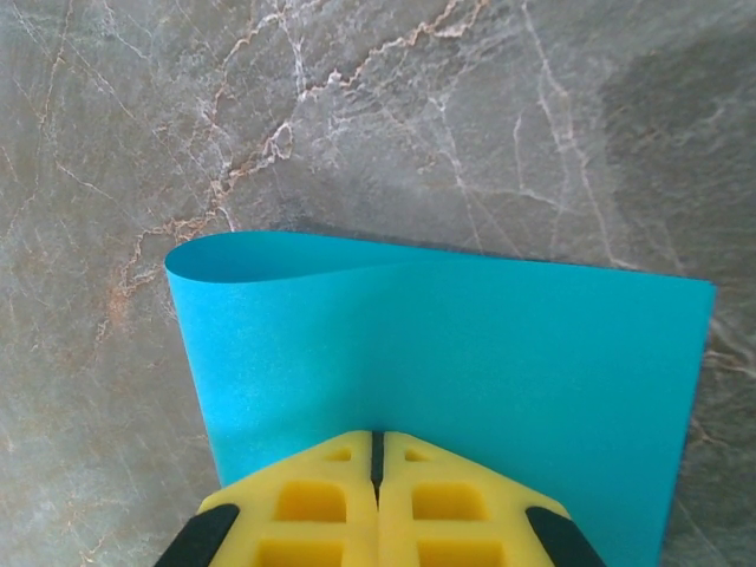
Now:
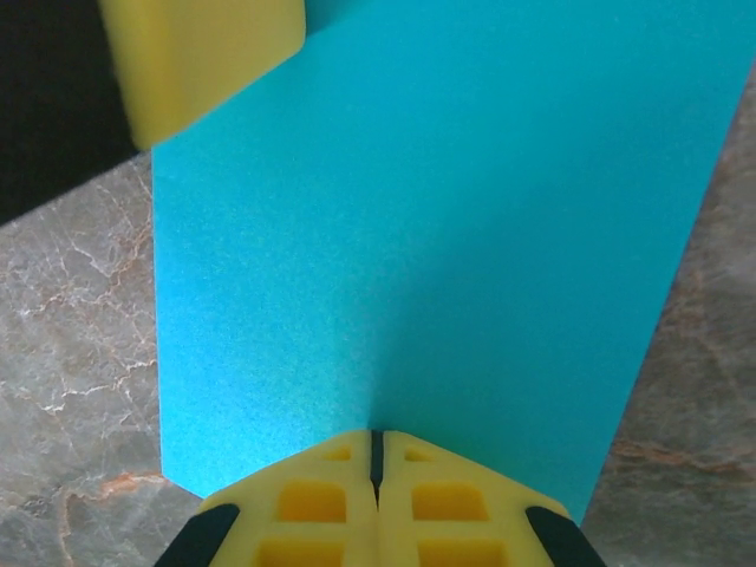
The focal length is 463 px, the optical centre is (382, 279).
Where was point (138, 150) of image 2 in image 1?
moved
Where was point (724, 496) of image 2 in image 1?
out of view
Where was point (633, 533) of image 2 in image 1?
out of view
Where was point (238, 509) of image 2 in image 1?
on the gripper
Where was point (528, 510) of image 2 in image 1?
on the gripper
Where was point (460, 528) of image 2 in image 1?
on the gripper
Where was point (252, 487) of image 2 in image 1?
on the gripper
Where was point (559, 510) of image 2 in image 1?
on the gripper
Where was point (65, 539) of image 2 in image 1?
out of view
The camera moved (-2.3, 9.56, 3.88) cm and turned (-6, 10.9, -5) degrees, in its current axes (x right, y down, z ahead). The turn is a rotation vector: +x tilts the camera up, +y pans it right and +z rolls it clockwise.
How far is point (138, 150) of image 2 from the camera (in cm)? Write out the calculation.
Match in image 1: it moved, so can't triangulate
Depth by eye ≈ 4.4 cm
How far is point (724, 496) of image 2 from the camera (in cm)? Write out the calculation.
Match in image 1: out of view, so can't triangulate
Depth by eye ≈ 7.0 cm
